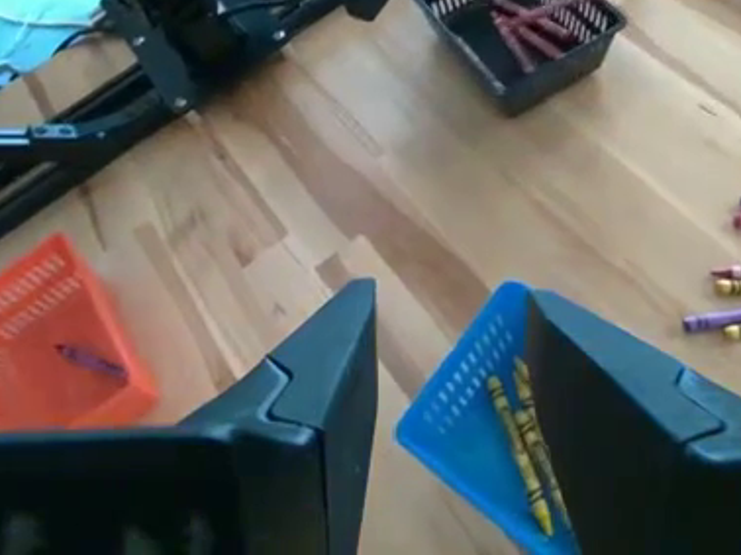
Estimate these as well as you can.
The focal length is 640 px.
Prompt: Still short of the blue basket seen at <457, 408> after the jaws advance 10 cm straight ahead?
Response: Yes

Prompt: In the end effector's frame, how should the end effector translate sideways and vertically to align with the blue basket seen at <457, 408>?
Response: Right 2.1 cm; down 19.6 cm

